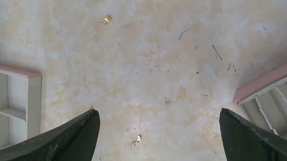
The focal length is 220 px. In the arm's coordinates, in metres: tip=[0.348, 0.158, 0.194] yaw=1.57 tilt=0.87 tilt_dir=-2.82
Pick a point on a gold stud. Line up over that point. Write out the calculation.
Gold stud: at (107, 19)
Where the gripper would land: (205, 90)
Offset right in the picture ≈ -0.157 m
Offset up in the picture ≈ 0.110 m
Picture right, in the arm's axes = (cos(yaw), sin(yaw)) = (cos(1.57), sin(1.57)) = (0.001, 1.000)
Picture up, in the arm's axes = (-sin(yaw), cos(yaw)) = (-1.000, 0.001)
Move = offset right × picture right + offset up × picture up = -0.157 × (0.001, 1.000) + 0.110 × (-1.000, 0.001) = (-0.110, -0.157) m
Target = tip + move = (0.348, 0.158) + (-0.110, -0.157) = (0.238, 0.001) m
Distance to move = √((-0.110)² + (-0.157)²) = 0.192 m
Already lined up (within 0.02 m)? 0.192 ≥ 0.02, so no
